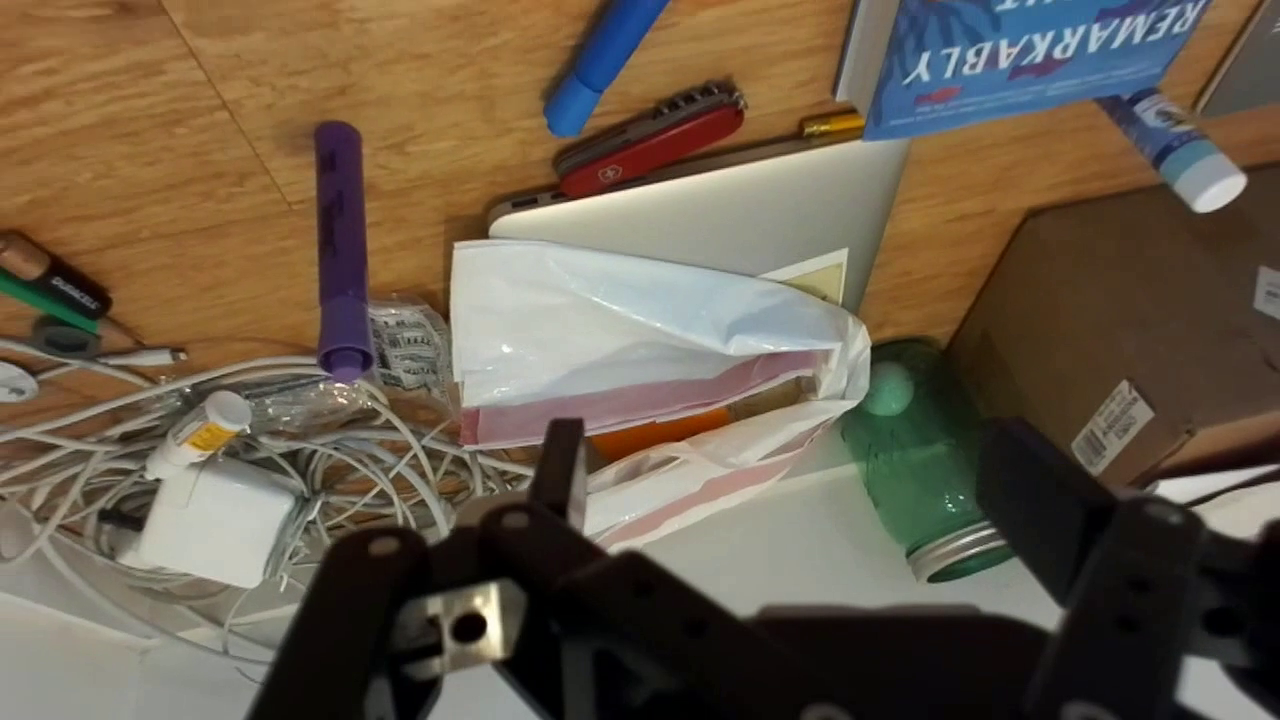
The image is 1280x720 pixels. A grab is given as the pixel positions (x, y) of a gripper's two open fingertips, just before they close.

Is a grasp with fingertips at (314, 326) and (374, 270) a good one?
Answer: Yes

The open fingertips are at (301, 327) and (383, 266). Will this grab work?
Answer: Yes

